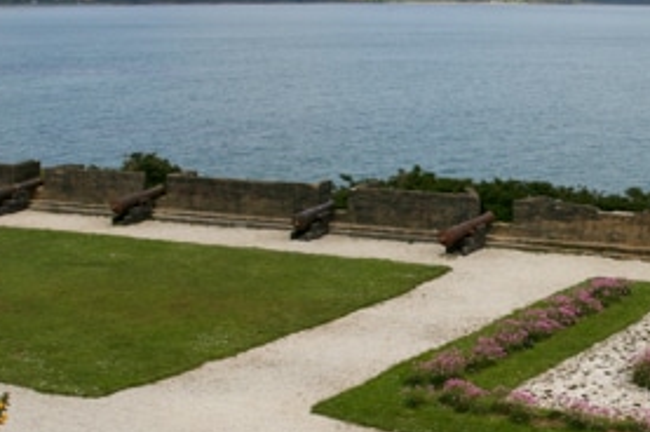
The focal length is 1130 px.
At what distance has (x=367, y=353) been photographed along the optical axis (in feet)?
63.8

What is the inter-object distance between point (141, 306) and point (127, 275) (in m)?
2.66

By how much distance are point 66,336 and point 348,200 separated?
1103cm

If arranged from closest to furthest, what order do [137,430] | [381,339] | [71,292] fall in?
[137,430]
[381,339]
[71,292]

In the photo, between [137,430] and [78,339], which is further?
[78,339]

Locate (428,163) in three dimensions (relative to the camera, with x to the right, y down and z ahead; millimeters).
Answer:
(5483, -2789, 59870)

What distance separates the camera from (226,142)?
70.6 meters

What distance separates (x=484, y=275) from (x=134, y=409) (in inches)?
402

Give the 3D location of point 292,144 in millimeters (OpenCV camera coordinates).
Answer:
(-1833, -4208, 68733)

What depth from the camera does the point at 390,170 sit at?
58.1m

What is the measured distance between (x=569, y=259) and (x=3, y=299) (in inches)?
489

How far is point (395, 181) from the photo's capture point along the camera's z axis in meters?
33.2

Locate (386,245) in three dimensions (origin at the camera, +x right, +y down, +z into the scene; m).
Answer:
(1.55, 0.74, 28.55)

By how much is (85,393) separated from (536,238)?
13.5m

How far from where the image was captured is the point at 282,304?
2280cm

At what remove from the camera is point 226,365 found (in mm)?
19158

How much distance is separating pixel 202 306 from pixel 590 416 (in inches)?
374

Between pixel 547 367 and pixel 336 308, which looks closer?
pixel 547 367

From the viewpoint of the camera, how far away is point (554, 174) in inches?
2208

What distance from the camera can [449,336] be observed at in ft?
66.0

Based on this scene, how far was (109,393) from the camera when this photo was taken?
17.8 meters

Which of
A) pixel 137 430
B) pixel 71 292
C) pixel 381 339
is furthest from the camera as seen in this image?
pixel 71 292
